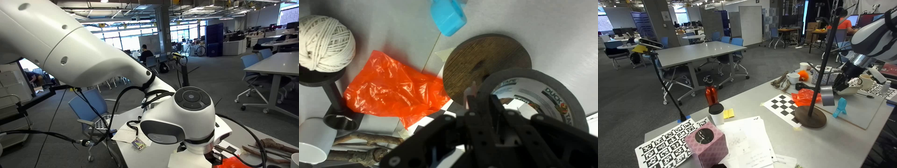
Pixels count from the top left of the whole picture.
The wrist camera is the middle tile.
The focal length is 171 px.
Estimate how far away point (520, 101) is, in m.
0.398
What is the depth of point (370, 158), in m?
0.489
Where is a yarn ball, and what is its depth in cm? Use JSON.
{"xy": [325, 44], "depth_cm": 21.9}
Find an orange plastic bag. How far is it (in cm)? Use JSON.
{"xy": [397, 88], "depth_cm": 33.2}
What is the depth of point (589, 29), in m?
0.285
